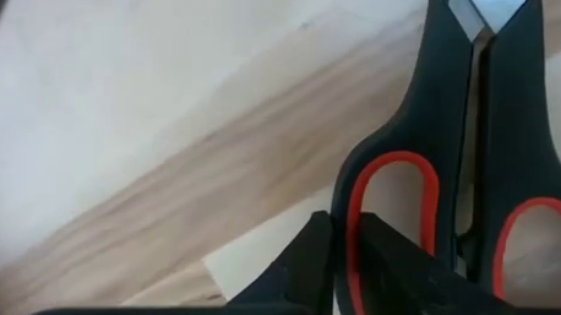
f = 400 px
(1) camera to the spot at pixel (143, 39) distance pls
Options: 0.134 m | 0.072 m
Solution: 0.134 m
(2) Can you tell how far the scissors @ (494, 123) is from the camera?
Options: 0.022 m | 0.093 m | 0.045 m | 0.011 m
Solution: 0.093 m
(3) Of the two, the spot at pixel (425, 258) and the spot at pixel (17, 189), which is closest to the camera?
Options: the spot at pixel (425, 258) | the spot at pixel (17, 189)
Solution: the spot at pixel (425, 258)
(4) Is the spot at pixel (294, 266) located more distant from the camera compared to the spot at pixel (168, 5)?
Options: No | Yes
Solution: No
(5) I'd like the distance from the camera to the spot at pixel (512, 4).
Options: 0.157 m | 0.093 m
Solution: 0.093 m
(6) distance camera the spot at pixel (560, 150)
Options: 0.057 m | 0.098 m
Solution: 0.098 m
